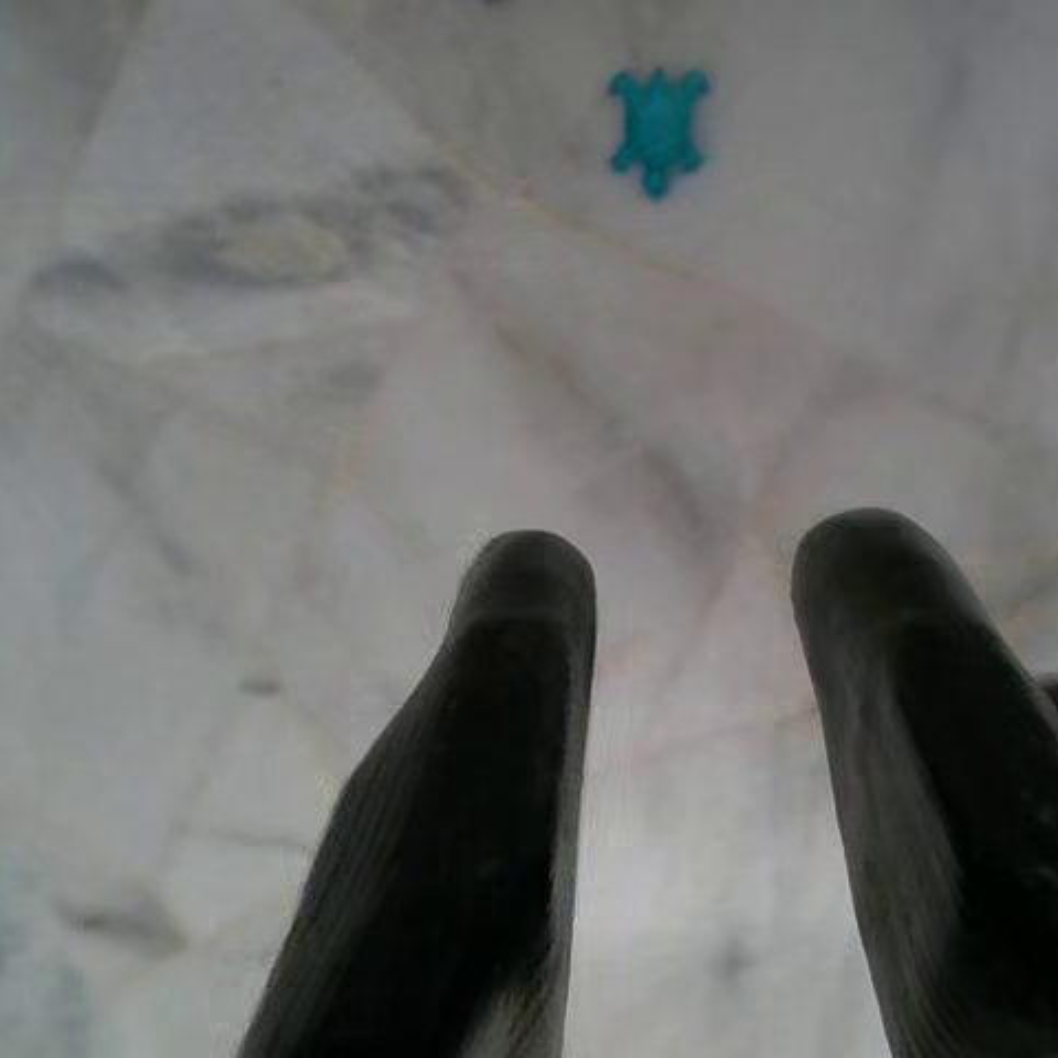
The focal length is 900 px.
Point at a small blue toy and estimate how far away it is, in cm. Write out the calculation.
Position in the image: (660, 104)
Endpoints: (659, 69), (659, 199)
Size in pixels = 199 - 69 = 130 px
Physical size: about 9.0 cm
Distance from the camera = focal length * physical size / size in pixels = 900 * 9.0 / 130 = 62.3 cm
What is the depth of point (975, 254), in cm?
61.4
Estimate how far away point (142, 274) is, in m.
0.714
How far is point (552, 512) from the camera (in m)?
0.663
